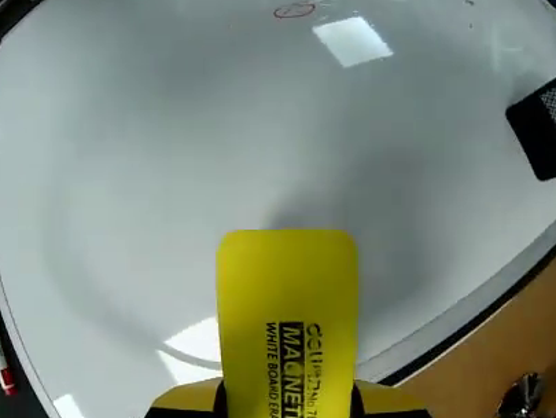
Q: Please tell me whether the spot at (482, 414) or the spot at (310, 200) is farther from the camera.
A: The spot at (482, 414).
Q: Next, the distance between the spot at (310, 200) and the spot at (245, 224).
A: 4.2 cm.
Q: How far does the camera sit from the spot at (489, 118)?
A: 18.4 cm.
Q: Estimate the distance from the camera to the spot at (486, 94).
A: 18.8 cm.
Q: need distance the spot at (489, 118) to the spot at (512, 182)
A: 5.5 cm.
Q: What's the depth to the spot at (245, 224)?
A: 17.0 cm.
